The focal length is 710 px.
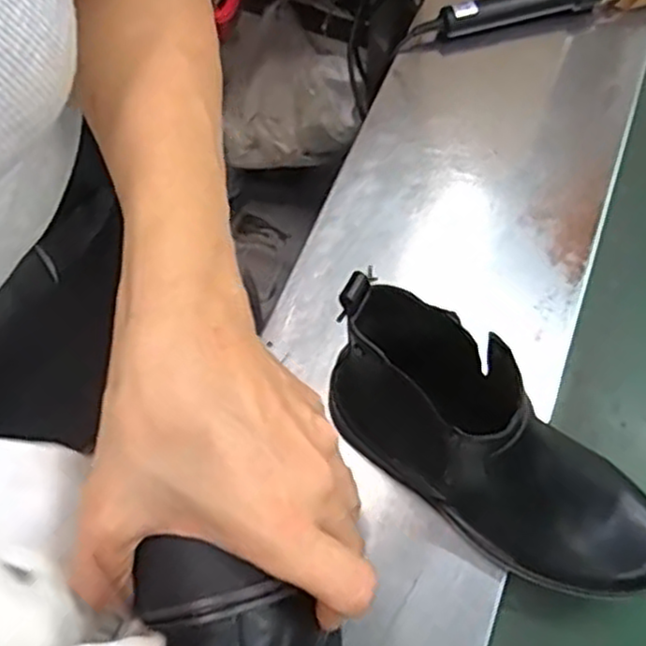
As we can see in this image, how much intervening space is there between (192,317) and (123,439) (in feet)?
0.150

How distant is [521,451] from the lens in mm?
454

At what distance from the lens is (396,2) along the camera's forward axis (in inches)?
31.33

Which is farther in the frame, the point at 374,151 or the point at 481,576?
the point at 374,151

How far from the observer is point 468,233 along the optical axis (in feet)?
1.968

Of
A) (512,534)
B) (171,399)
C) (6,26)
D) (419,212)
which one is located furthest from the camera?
(419,212)

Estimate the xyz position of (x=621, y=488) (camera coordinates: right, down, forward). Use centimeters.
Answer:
(19.8, 10.8, 47.2)

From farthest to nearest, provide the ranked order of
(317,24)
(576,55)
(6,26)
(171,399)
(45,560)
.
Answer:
(317,24) > (576,55) > (45,560) > (171,399) > (6,26)

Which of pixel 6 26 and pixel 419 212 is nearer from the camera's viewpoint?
pixel 6 26

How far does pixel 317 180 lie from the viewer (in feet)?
3.610

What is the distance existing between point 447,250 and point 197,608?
1.308 ft

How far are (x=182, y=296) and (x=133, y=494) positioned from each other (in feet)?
0.223

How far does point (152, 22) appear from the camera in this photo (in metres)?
0.308

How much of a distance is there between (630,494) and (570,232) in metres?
0.220

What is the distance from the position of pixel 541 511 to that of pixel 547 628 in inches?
4.24

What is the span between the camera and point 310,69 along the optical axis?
0.940 metres

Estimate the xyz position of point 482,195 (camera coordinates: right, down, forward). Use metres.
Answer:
(0.139, -0.112, 0.602)

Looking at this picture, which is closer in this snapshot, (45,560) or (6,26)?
(6,26)

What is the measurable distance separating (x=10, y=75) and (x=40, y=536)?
165 mm

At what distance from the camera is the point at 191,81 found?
1.005ft

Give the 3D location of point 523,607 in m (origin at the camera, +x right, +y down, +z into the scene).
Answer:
(0.143, 0.198, 0.522)

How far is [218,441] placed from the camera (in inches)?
9.99

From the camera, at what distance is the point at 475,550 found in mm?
511
